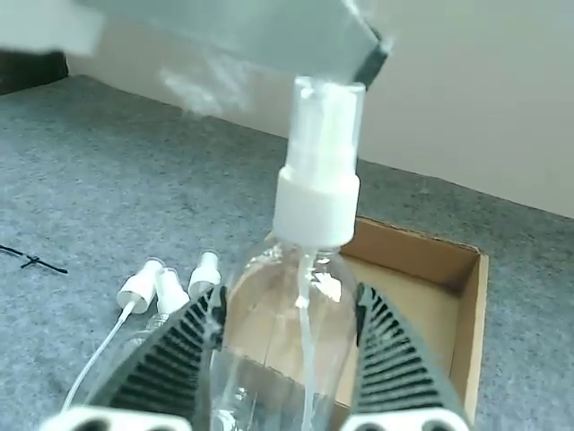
Pixel (126,170) is more remote from the camera than the bottle seen at (287,260) by 33.5 cm.
